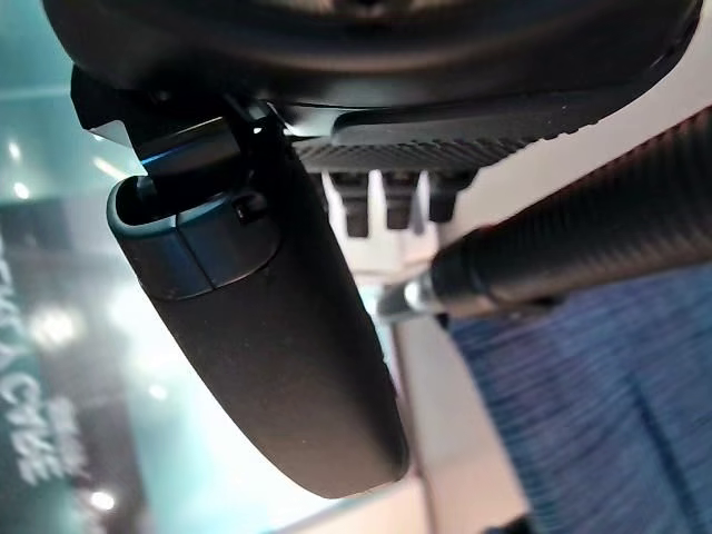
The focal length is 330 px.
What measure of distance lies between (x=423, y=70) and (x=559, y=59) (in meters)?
0.018

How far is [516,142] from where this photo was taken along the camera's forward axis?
0.067 m

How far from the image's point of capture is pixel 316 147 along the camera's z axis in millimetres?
72

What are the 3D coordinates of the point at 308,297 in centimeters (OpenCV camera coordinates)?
(-0.9, 0.4, 6.2)

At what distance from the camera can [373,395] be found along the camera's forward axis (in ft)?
0.247

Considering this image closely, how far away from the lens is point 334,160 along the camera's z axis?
8.3cm

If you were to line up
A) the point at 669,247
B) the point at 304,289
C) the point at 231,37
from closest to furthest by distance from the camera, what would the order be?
the point at 231,37 < the point at 304,289 < the point at 669,247

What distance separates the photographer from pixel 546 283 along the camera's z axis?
0.133 m

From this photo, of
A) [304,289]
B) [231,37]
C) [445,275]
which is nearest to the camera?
[231,37]

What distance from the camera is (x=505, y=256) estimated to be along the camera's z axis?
141 millimetres

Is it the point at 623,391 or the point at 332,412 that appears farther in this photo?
the point at 623,391

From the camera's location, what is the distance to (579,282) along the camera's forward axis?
129 millimetres

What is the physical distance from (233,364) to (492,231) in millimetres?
126

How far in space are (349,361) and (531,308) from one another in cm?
10.9

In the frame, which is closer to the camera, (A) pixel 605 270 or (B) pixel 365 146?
(B) pixel 365 146

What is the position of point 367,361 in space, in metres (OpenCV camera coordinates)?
(0.003, 0.018, 0.073)

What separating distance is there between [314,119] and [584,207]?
0.110 m

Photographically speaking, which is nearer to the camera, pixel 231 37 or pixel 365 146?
pixel 231 37

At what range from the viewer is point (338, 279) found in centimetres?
6.7

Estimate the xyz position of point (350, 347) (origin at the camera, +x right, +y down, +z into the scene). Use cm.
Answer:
(-0.1, 1.4, 6.9)

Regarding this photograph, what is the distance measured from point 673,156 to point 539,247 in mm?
47

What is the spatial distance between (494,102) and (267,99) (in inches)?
1.38

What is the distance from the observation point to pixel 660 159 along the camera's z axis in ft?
0.350
